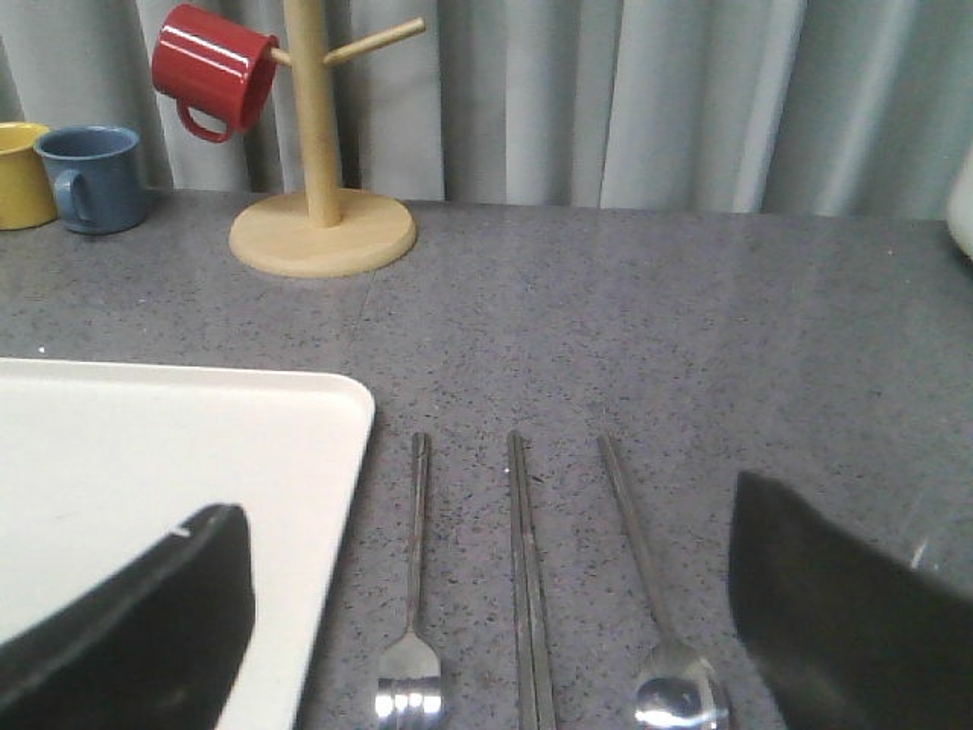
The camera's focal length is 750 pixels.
From the tips of the fingers, how far forward along the approach axis is the tray seen at x=116, y=449?
(a) 0.15 m
(b) 0.25 m
-> (b)
From the tips of the fingers, how far forward along the approach axis is the shiny silver utensil seen at x=680, y=692?
(a) 0.13 m
(b) 0.19 m
(c) 0.09 m
-> (a)
From the jaws, how far left or right is the tray seen at x=116, y=449?
(a) right by 0.20 m
(b) left by 0.20 m
-> (b)
Relative to my gripper, is the shiny silver utensil seen at x=680, y=692 on the left or the right?
(a) right
(b) left
-> (a)
To center the gripper's aim on the shiny silver utensil seen at x=680, y=692, which vertical direction in the camera picture?
(a) down
(b) up
-> (a)
